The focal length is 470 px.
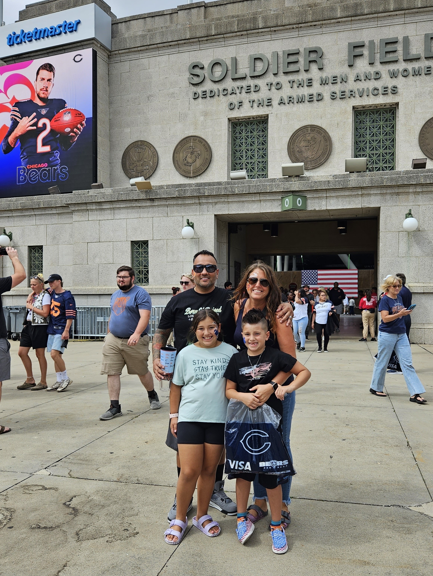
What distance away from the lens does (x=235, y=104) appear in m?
17.5

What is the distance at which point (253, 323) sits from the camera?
9.82 ft

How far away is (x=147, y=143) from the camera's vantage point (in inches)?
734

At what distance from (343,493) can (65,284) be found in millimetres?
15576

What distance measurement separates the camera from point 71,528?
3.25 meters

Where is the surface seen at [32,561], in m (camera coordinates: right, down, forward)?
(-1.12, 1.67, 2.87)

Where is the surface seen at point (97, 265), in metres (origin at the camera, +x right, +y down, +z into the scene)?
(-4.19, -0.80, 16.57)

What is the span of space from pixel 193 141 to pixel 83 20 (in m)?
6.57

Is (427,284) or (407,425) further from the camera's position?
(427,284)

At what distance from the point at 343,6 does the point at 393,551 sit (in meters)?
18.0

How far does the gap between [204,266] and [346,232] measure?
18881mm

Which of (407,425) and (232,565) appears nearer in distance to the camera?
(232,565)

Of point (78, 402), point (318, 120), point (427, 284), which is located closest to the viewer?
point (78, 402)

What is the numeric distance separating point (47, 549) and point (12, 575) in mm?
291

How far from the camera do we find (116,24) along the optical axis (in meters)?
19.3

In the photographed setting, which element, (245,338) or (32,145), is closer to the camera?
(245,338)

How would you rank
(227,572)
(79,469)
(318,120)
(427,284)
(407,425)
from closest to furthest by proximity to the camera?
1. (227,572)
2. (79,469)
3. (407,425)
4. (427,284)
5. (318,120)

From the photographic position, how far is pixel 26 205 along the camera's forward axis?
1805cm

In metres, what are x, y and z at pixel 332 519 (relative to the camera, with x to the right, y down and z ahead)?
(0.83, 1.67, 3.31)

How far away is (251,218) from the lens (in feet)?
52.8

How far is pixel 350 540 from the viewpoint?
3.02 m

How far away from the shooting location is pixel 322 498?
3.65 meters

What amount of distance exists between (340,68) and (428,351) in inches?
415
